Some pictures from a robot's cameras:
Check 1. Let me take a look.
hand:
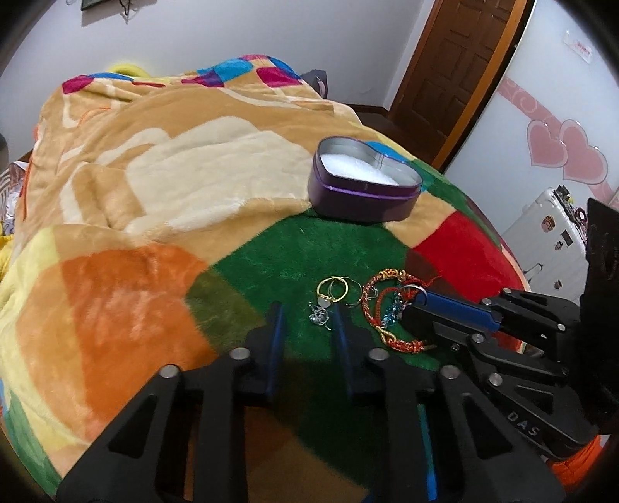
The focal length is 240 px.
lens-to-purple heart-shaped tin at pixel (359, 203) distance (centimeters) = 16.7
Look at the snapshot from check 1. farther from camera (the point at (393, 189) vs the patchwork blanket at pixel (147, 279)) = point at (393, 189)
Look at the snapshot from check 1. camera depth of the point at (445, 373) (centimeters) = 6.4
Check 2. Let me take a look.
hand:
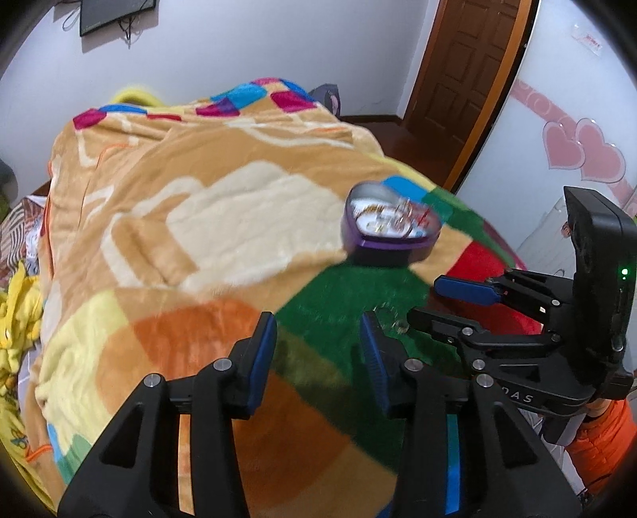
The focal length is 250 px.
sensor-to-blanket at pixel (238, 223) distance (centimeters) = 23.8
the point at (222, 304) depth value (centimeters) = 17.6
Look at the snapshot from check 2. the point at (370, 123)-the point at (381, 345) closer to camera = point at (381, 345)
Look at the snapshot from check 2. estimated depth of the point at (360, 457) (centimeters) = 10.8
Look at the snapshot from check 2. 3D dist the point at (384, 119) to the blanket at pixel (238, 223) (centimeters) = 213.3
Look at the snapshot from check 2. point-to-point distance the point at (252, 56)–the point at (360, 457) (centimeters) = 154.2
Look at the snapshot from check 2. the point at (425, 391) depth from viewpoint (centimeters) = 6.3
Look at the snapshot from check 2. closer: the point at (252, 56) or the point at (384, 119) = point at (252, 56)
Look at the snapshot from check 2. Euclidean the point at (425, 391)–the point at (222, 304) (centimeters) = 15.7
